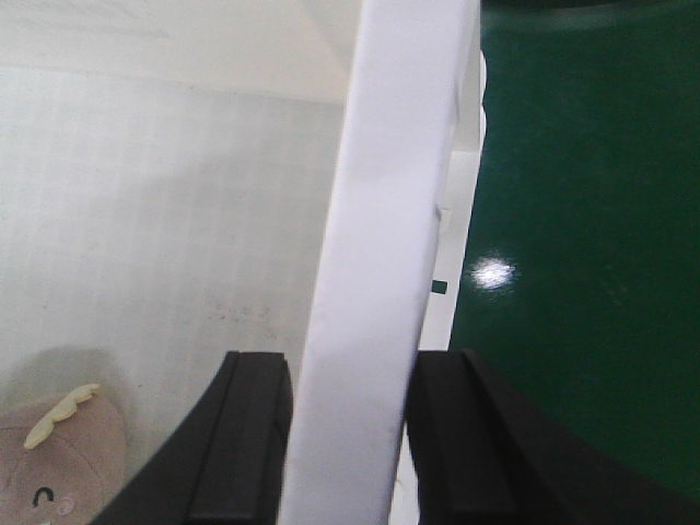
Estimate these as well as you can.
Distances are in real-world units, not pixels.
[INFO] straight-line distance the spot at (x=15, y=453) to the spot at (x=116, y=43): 21.6 cm.
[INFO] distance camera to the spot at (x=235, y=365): 10.7 cm.
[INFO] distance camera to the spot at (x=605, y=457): 7.9 cm.
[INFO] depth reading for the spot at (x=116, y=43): 27.8 cm.
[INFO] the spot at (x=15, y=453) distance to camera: 28.0 cm.
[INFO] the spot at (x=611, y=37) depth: 39.2 cm.
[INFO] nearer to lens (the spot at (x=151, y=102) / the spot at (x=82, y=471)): The spot at (x=82, y=471).
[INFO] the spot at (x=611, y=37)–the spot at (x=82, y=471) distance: 43.5 cm.
